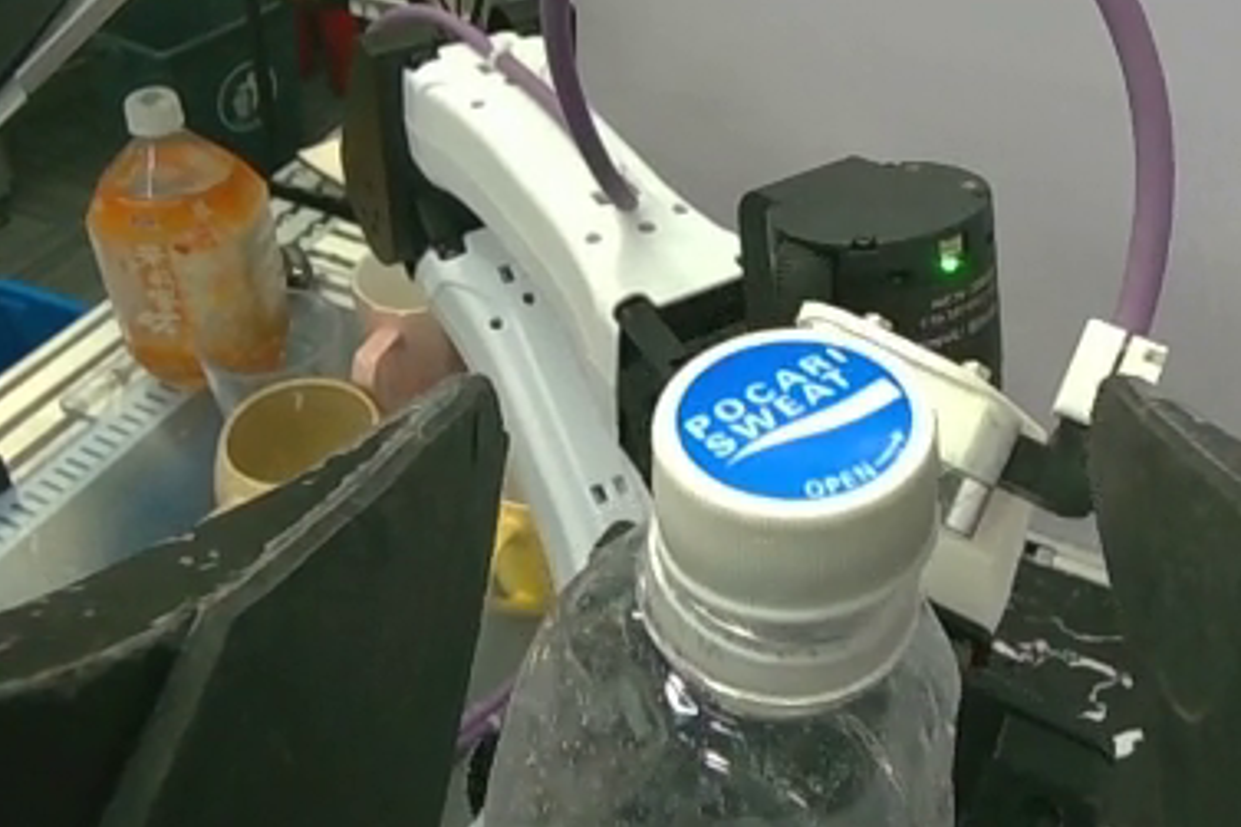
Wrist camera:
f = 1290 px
Would a person facing the camera need to reach to their right to get the mug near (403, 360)? -> Yes.
After rotating the picture half a turn, is the white bottle cap near (798, 469) on the left or right of the mug? -> Left.
